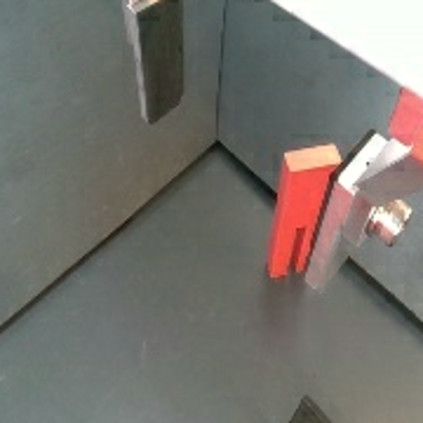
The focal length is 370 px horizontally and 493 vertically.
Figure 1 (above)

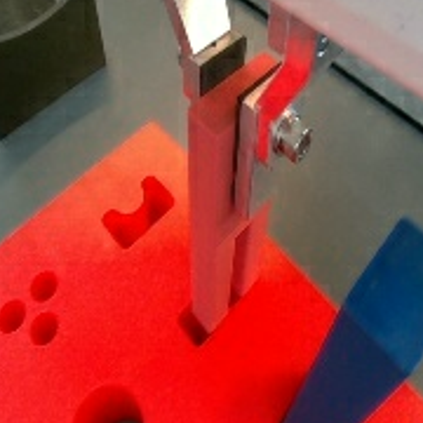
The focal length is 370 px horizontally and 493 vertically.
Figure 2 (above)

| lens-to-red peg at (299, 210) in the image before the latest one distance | 286 mm |
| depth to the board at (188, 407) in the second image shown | 176 mm |
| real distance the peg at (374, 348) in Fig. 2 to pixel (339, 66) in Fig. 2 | 334 mm |
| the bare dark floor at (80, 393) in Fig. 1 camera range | 279 mm |
